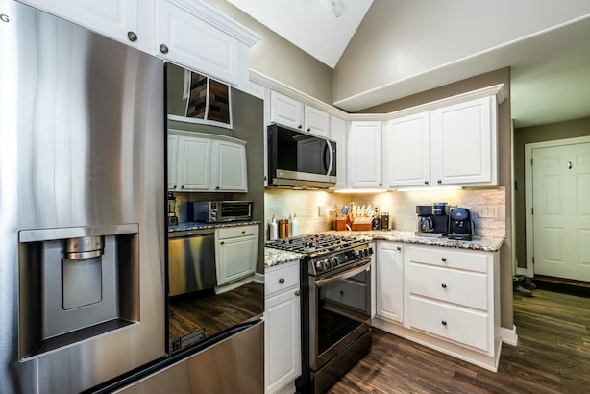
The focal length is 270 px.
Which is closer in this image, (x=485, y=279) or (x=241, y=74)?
(x=241, y=74)

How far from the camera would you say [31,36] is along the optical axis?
0.73m

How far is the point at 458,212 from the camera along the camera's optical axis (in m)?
2.52

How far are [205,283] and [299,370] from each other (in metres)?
1.17

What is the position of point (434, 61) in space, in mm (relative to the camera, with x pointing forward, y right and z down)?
(2527, 1307, -1269)

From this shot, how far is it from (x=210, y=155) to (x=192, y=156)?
0.28 ft

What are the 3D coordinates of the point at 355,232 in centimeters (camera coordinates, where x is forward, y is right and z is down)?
(313, 70, 41)

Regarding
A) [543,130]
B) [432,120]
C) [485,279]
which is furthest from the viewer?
[543,130]

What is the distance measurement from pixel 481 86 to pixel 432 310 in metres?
2.19

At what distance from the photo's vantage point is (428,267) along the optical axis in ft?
7.91

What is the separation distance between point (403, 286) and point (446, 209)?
0.87 metres

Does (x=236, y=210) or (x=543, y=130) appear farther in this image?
(x=543, y=130)

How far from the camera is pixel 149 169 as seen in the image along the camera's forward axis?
946mm

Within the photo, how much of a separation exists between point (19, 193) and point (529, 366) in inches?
129

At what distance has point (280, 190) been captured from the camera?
108 inches

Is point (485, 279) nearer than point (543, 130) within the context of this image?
Yes

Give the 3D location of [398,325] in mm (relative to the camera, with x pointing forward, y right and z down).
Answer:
(2676, 1031, 1278)

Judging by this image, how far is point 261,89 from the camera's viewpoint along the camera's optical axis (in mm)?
2176

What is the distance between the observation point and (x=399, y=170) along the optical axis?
2978 mm

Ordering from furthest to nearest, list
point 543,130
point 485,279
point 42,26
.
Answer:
point 543,130 → point 485,279 → point 42,26

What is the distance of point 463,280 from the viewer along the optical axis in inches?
87.3

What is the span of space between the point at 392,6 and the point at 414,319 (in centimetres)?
315

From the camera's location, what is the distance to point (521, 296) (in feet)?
12.3
